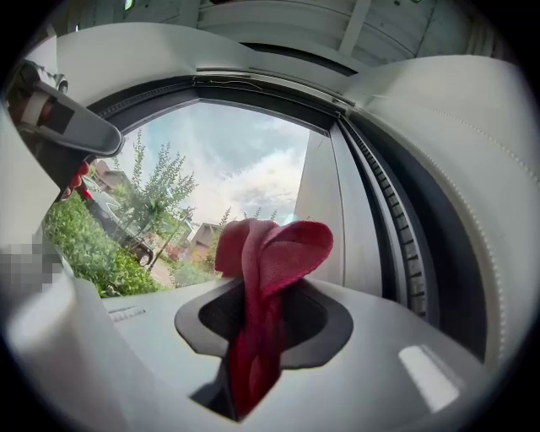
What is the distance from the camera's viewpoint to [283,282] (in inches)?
3.12

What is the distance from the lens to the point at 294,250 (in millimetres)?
90

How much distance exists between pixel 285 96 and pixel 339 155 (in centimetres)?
32.2

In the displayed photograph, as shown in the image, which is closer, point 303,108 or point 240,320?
point 240,320

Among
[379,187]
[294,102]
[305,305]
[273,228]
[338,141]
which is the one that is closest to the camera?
[305,305]

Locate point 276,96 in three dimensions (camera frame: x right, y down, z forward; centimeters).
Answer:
(2.6, -43.6, 38.0)

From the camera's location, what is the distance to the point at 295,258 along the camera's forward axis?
8.7 cm

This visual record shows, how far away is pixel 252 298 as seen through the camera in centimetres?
8.2

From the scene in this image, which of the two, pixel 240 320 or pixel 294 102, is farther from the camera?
pixel 294 102

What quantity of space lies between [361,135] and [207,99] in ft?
2.195

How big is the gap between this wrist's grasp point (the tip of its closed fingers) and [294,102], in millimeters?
549

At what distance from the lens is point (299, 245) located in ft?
0.301

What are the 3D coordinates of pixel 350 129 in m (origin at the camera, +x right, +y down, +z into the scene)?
(0.209, -0.215, 0.262)

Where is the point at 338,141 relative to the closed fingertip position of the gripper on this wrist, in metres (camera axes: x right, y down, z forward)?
(0.200, -0.252, 0.196)

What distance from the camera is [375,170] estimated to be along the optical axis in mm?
141

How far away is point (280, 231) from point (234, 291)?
0.178 feet

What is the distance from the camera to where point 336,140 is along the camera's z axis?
32.9 centimetres

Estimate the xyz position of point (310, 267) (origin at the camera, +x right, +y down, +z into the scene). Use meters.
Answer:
(0.028, 0.037, 0.080)

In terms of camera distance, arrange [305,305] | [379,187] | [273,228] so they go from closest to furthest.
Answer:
1. [305,305]
2. [273,228]
3. [379,187]

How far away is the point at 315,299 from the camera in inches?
2.49

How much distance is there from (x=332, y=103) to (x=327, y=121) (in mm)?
73

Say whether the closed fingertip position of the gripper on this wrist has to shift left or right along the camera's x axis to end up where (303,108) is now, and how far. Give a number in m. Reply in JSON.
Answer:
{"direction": "right", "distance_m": 0.135}

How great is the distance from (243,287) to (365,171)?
219 millimetres

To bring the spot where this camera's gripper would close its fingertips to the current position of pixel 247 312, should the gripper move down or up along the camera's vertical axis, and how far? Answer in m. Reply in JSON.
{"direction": "down", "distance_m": 0.021}

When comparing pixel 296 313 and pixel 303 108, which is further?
pixel 303 108

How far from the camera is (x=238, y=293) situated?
0.258 feet

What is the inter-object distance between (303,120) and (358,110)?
0.734 ft
